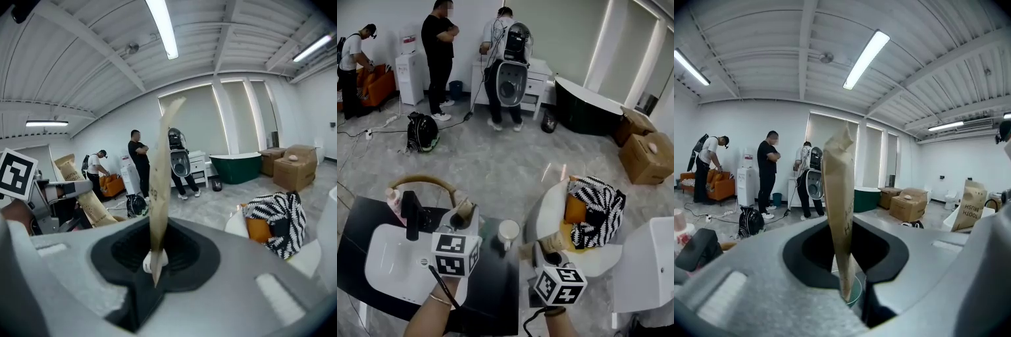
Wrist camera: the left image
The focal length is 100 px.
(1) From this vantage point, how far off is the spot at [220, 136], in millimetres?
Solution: 2557 mm.
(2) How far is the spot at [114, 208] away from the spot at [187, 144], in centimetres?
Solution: 256.1 cm.
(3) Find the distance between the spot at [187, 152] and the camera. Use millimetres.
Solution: 1644 mm.
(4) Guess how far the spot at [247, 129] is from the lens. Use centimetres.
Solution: 233.8 cm.
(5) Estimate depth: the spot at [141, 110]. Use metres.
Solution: 2.611 m.
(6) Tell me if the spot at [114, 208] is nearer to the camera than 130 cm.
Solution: No.
